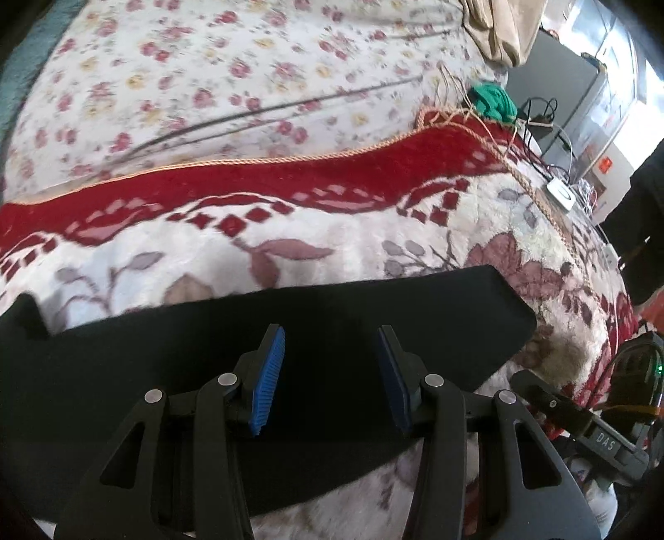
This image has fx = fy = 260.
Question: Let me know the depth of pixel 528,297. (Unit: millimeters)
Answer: About 229 mm.

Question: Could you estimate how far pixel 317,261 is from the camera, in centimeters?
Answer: About 21.1 cm.

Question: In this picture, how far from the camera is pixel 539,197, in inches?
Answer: About 11.0 in.

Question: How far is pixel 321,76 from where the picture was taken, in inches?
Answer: About 11.3 in.

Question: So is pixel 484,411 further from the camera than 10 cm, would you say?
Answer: No.

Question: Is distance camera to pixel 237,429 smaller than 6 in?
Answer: Yes.

